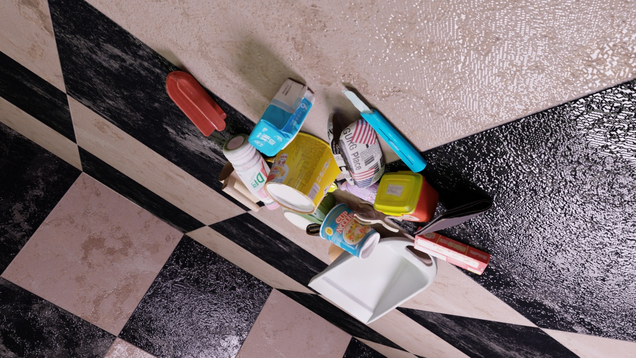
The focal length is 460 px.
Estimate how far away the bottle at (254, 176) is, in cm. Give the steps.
Edges: (230, 138), (278, 207)
Physical span parallel to the image plane ≈ 18.9 cm
Span in the image = √((278 − 230)² + (207 − 138)²) = 84 px
Depth = focal length × physical span ÷ span in the image = 460 × 18.9 ÷ 84 = 103.5 cm
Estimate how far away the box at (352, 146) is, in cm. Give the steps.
Edges: (334, 113), (358, 187)
Physical span parallel to the image plane ≈ 13.0 cm
Span in the image = √((358 − 334)² + (187 − 113)²) = 78 px
Depth = focal length × physical span ÷ span in the image = 460 × 13.0 ÷ 78 = 76.7 cm
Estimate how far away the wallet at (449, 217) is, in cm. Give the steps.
Edges: (414, 232), (493, 203)
Physical span parallel to the image plane ≈ 14.4 cm
Span in the image = √((493 − 414)² + (232 − 203)²) = 84 px
Depth = focal length × physical span ÷ span in the image = 460 × 14.4 ÷ 84 = 78.9 cm
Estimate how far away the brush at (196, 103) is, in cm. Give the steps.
Edges: (169, 73), (220, 131)
Physical span parallel to the image plane ≈ 15.1 cm
Span in the image = √((220 − 169)² + (131 − 73)²) = 77 px
Depth = focal length × physical span ÷ span in the image = 460 × 15.1 ÷ 77 = 90.2 cm
